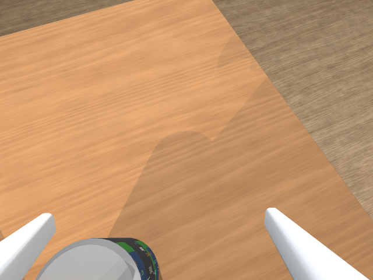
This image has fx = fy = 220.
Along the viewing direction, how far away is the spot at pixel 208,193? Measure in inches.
10.9
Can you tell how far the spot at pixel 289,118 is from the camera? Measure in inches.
12.6
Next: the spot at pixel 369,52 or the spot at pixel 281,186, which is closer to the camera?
spot at pixel 281,186
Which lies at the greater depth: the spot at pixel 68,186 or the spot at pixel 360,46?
spot at pixel 360,46
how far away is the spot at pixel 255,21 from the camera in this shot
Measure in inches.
63.0
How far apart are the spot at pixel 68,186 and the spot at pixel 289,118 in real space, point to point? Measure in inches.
12.2
